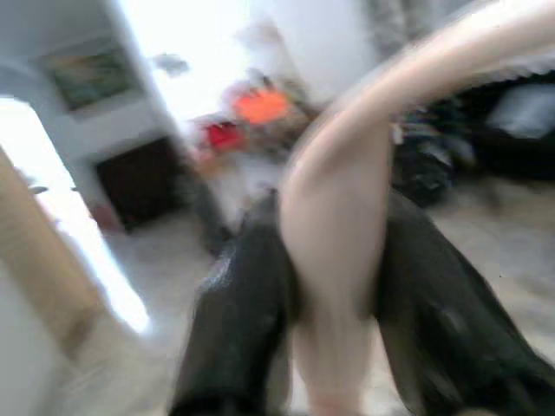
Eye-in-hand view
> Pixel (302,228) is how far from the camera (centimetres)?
approx. 6.4cm
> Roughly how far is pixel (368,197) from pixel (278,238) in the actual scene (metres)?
approx. 0.019m
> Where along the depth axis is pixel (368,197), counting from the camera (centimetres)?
approx. 6.1cm
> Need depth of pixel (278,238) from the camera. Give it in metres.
approx. 0.068m
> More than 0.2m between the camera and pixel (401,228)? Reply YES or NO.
NO
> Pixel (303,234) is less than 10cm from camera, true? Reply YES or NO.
YES
